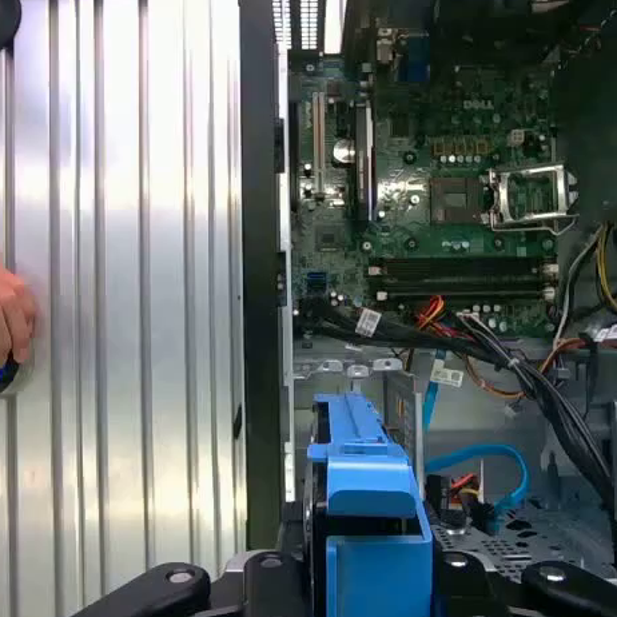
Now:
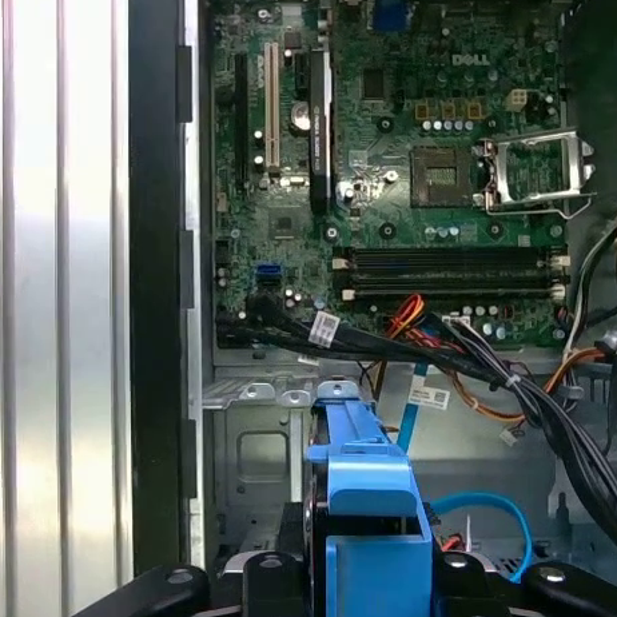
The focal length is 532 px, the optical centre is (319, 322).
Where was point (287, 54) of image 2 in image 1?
[330, 101]
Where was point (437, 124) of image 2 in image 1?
[451, 158]
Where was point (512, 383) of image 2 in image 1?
[512, 364]
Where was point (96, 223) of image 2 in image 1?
[176, 239]
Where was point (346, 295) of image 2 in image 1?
[380, 296]
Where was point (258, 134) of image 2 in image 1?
[307, 166]
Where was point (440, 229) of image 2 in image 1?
[453, 242]
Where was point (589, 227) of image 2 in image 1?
[575, 240]
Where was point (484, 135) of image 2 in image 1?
[489, 166]
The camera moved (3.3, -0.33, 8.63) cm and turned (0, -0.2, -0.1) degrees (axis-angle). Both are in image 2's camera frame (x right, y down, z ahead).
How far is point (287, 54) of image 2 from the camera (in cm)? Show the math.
In image 1: (330, 101)
Lens distortion: small
Without the rotation = (330, 101) rotated by (0, 0.2, 0.1) degrees = (332, 101)
Shift in y = 101 - 54 = 47 px
Pixels from centre = 101 - 322 = -221 px
Depth = (focal length · move down - pixels from centre · move ahead) / shift = (532 · (-0.33) - (-221) · 8.63) / 47 = (-175.56 - (-1907.23)) / 47 = 1731.67 / 47 = 36.8 cm
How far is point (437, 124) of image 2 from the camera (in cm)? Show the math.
In image 1: (451, 158)
Lens distortion: small
Without the rotation = (451, 158) rotated by (0, 0.2, 0.1) degrees = (453, 158)
Shift in y = 158 - 124 = 34 px
Pixels from centre = 158 - 322 = -164 px
Depth = (focal length · move down - pixels from centre · move ahead) / shift = (532 · (-0.33) - (-164) · 8.63) / 34 = (-175.56 - (-1415.32)) / 34 = 1239.76 / 34 = 36.5 cm
